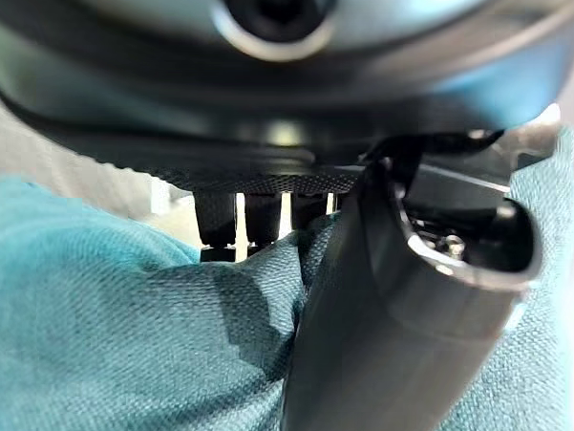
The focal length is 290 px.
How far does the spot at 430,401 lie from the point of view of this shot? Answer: Roughly 0.081 metres.
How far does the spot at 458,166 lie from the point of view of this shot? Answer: Roughly 0.061 metres.
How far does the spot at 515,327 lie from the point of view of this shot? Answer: Roughly 0.088 metres.
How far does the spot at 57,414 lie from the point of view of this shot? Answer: Roughly 0.084 metres.
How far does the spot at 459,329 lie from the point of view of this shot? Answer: Roughly 0.065 metres.
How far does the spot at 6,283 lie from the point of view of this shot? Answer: Roughly 0.102 metres.
